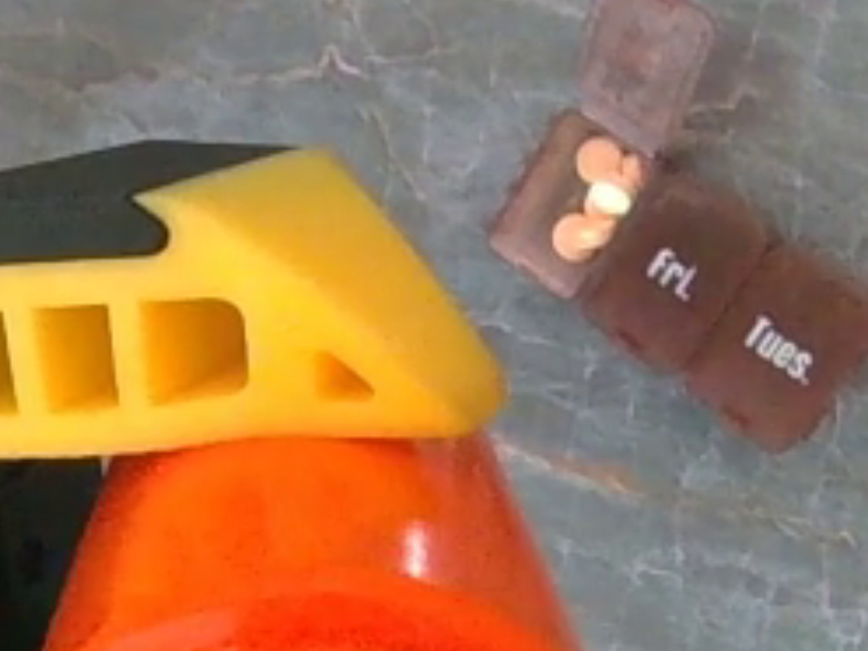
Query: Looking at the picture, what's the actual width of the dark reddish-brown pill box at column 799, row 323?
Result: Roughly 2.9 cm.
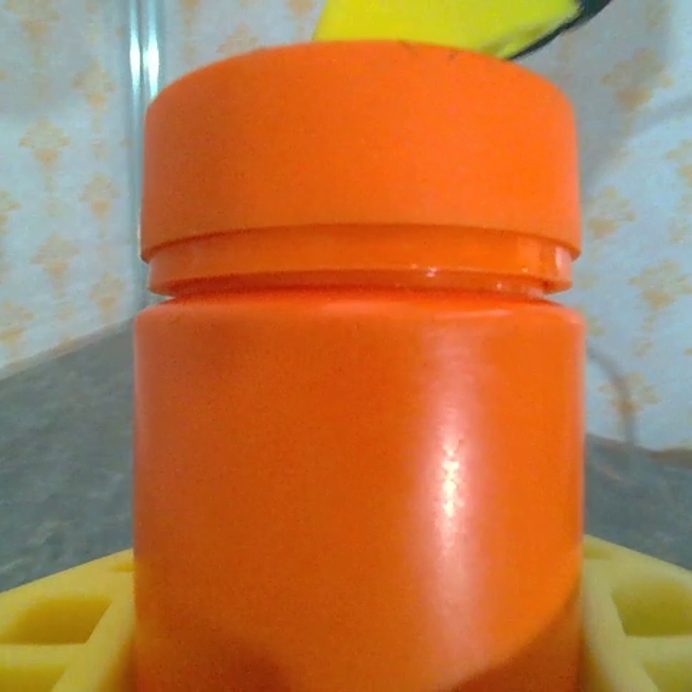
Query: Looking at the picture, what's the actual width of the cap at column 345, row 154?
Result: Roughly 1.8 cm.
